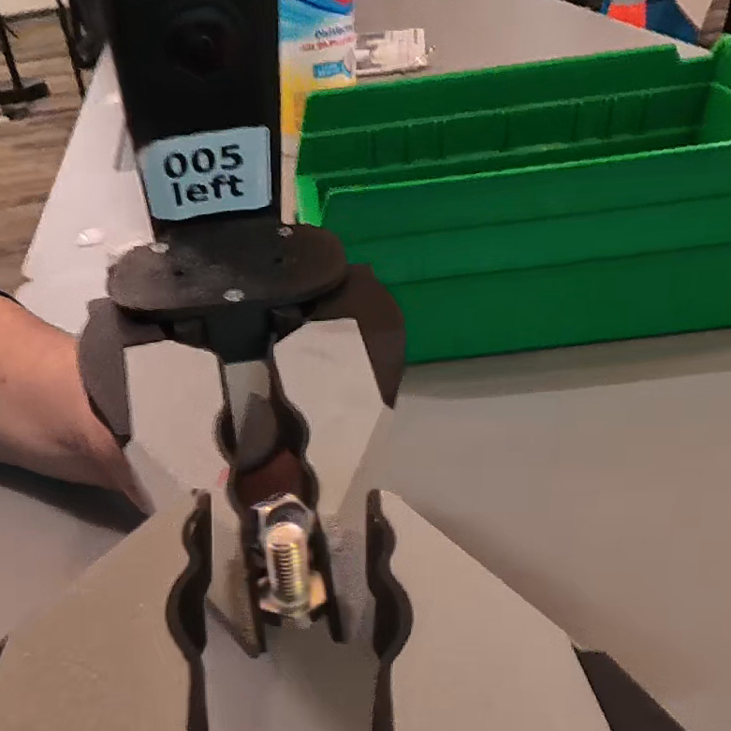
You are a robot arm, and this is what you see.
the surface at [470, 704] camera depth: 80 millimeters
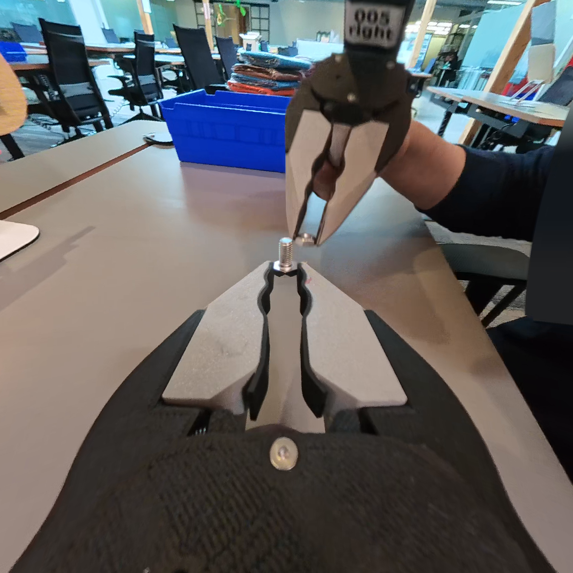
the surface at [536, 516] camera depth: 136 millimeters
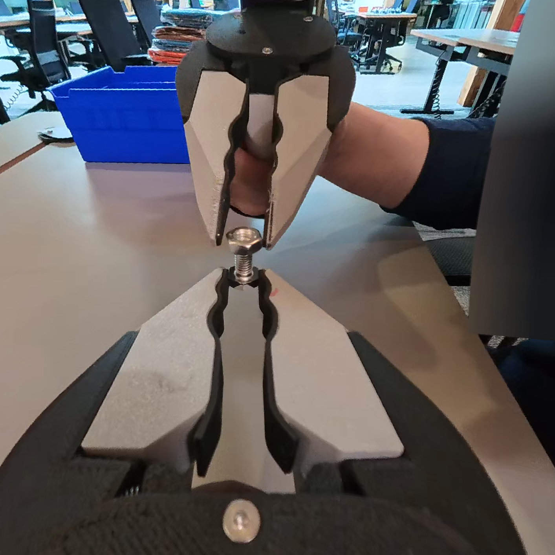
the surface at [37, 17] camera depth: 2736 millimeters
